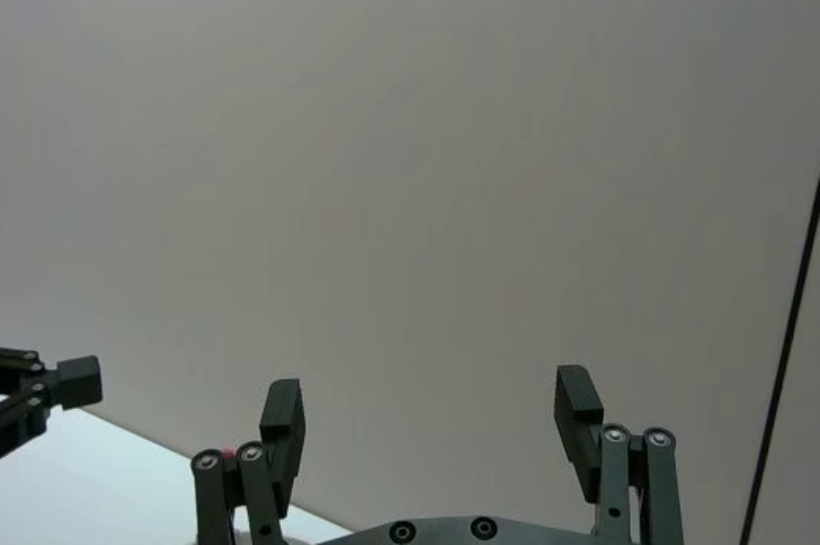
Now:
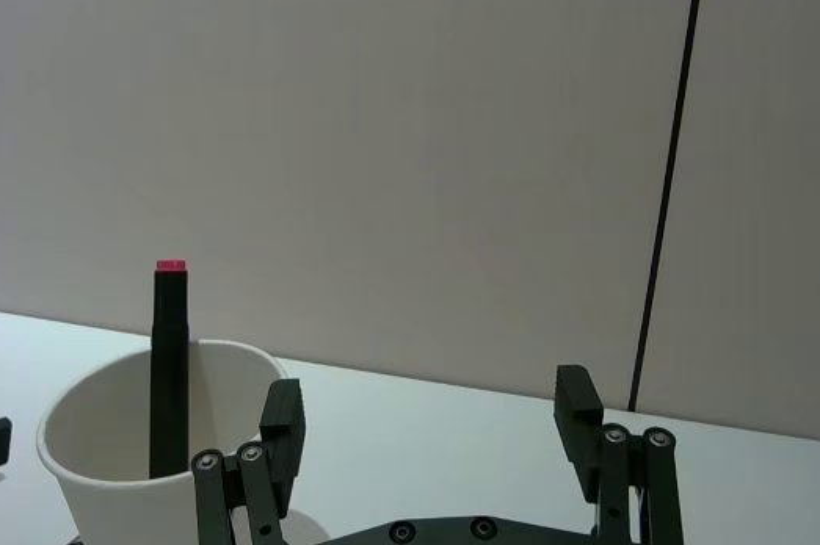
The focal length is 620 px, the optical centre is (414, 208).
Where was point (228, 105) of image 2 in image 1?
[344, 286]
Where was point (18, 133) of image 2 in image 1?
[164, 273]
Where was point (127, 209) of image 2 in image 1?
[239, 357]
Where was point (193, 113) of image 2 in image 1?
[313, 286]
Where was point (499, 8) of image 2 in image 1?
[604, 247]
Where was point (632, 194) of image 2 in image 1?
[725, 451]
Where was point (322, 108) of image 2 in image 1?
[427, 305]
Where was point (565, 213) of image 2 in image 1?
hidden
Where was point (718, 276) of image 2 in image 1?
out of view
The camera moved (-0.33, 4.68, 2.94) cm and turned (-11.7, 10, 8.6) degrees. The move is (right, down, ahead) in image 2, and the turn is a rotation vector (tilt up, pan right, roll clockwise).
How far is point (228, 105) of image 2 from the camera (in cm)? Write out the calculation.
In image 1: (344, 286)
Lens distortion: small
Corrected for the turn = (344, 286) rotated by (11.7, -10, -8.6) degrees = (235, 178)
Shift in y = 178 − 105 = 73 px
Pixels from centre = 178 − 208 = -30 px
Depth = (focal length × move down − pixels from centre × move ahead) / shift = (620 × 4.68 − (-30) × 2.94) / 73 = (2901.6 − (-88.2)) / 73 = 2989.8 / 73 = 41.0 cm
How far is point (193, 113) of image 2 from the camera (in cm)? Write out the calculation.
In image 1: (313, 286)
Lens distortion: small
Corrected for the turn = (313, 286) rotated by (11.7, -10, -8.6) degrees = (203, 183)
Shift in y = 183 − 113 = 70 px
Pixels from centre = 183 − 208 = -25 px
Depth = (focal length × move down − pixels from centre × move ahead) / shift = (620 × 4.68 − (-25) × 2.94) / 70 = (2901.6 − (-73.5)) / 70 = 2975.1 / 70 = 42.5 cm
